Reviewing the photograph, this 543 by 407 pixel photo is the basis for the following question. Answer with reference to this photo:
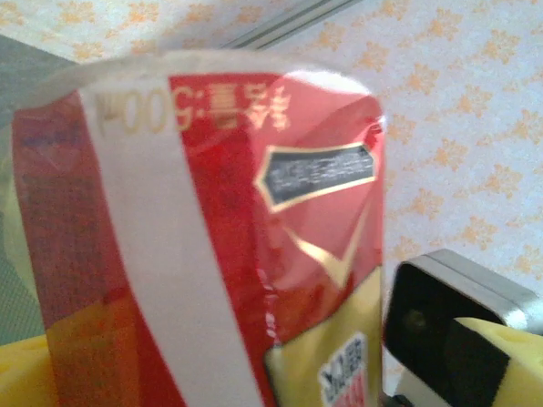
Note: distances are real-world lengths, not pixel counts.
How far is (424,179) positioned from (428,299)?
566 millimetres

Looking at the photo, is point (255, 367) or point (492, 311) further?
point (492, 311)

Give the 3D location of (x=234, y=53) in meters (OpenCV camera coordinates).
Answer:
(-0.075, -0.304, 0.721)

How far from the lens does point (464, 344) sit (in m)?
0.085

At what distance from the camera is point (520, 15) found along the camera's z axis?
57.7 cm

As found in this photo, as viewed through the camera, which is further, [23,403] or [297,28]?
[297,28]

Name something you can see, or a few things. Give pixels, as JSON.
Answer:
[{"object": "red-labelled plastic bottle", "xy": [206, 258]}]

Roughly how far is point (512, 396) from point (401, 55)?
0.672 metres

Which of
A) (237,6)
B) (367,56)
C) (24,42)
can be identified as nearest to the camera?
(24,42)

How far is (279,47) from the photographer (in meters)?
0.712

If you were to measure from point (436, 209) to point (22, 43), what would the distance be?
2.360 feet

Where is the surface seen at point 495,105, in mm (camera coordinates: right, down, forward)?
(373, -164, 599)

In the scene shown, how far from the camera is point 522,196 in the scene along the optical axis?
59.5 cm

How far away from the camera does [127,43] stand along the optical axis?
61.3 centimetres

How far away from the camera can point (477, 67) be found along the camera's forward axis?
60.2 cm

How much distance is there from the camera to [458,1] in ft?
1.981

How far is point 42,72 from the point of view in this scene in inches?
21.18
